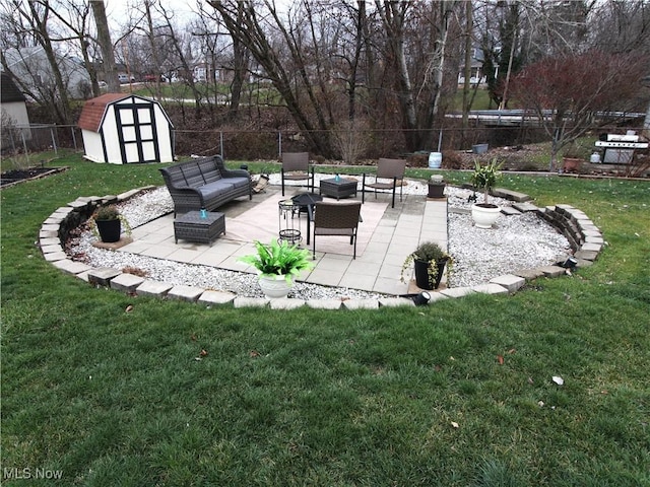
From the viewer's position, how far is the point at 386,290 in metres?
4.22

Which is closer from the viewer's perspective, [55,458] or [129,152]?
[55,458]

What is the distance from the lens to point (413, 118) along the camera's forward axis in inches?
568

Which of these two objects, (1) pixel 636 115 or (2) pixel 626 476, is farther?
(1) pixel 636 115

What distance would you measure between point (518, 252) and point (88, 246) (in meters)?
5.67

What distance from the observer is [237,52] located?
15.1m

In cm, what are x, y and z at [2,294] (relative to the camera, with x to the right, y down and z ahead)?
(-292, 47, 365)

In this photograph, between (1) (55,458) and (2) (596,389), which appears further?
(2) (596,389)

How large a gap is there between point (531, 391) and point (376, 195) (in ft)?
19.4

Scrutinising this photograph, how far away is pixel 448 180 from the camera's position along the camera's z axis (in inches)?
362

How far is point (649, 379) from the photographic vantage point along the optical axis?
254 centimetres

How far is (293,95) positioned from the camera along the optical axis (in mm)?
14602

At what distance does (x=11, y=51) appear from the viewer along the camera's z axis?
70.0ft

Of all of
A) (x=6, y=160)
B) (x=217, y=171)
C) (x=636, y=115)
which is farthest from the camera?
(x=636, y=115)

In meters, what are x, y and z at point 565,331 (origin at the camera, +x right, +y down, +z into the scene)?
(1.84, 0.67, 3.09)

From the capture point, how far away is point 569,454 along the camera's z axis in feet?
6.60

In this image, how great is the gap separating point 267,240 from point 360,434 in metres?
3.71

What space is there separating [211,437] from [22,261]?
3675 mm

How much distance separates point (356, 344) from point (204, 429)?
1184 millimetres

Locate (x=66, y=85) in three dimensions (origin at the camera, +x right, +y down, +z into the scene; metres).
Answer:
(-12.37, -7.56, 19.28)

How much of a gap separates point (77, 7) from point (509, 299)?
70.4ft

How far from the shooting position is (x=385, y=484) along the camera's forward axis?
188 cm

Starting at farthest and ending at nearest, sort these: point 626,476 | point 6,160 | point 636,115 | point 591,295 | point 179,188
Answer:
point 636,115 > point 6,160 > point 179,188 > point 591,295 > point 626,476
